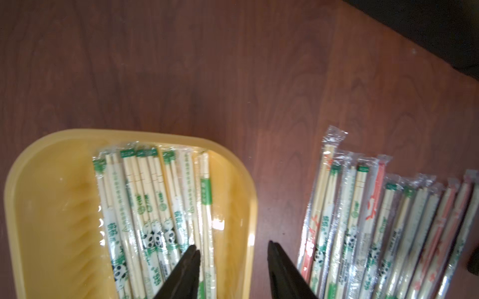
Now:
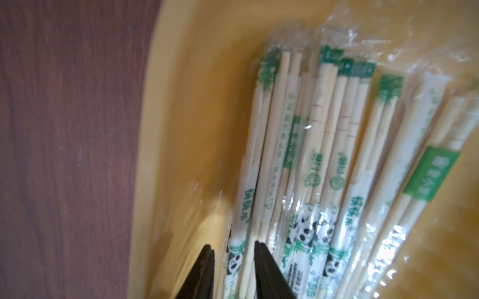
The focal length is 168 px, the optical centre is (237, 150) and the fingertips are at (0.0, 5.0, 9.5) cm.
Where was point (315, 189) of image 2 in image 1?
[152, 213]
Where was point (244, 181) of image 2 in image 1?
[105, 220]
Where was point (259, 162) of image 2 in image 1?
[112, 207]
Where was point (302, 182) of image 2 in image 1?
[136, 212]
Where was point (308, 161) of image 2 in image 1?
[136, 200]
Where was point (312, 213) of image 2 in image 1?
[155, 227]
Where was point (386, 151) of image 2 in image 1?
[180, 185]
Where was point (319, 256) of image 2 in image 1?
[173, 251]
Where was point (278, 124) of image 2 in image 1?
[113, 187]
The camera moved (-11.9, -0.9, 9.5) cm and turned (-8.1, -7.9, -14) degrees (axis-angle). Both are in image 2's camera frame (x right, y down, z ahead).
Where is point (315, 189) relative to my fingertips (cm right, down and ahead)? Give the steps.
Same point in image 1: (152, 213)
Lens distortion: small
Without the rotation = (152, 213) rotated by (8.1, 7.9, 14) degrees = (173, 167)
Parallax in x = 173 - 315 = -142 px
Pixels from centre = 173 - 237 = -64 px
Depth = (focal length · move right - pixels from centre · move ahead) / parallax = (168 · (-11.9) - (-64) · 9.5) / (-142) = (-1999.2 - (-608)) / (-142) = -1391.2 / (-142) = 9.8 cm
Right of the camera ≈ 4.6 cm
Down from the camera ≈ 2.1 cm
From the fingertips = (right, down, depth) - fingertips = (4.6, 2.1, 9.8) - (0.0, 5.0, 9.5) = (4.6, -2.9, 0.3) cm
Would the fingertips close on that exact spot? no
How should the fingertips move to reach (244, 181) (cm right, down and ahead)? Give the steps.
Same point in image 1: (105, 220)
Lens distortion: small
Without the rotation = (105, 220) rotated by (8.1, 7.9, 14) degrees = (134, 162)
Parallax in x = 134 - 244 = -110 px
Pixels from centre = 134 - 237 = -103 px
Depth = (focal length · move right - pixels from centre · move ahead) / parallax = (168 · (-11.9) - (-103) · 9.5) / (-110) = (-1999.2 - (-978.5)) / (-110) = -1020.7 / (-110) = 9.3 cm
Right of the camera = (x - centre x) · depth / focal length = (244 - 237) · 9.3 / 168 = 0.4 cm
Down from the camera = (y - centre y) · depth / focal length = (181 - 150) · 9.3 / 168 = 1.7 cm
From the fingertips = (right, down, depth) - fingertips = (0.4, 1.7, 9.3) - (0.0, 5.0, 9.5) = (0.4, -3.3, -0.2) cm
Would the fingertips close on that exact spot? no
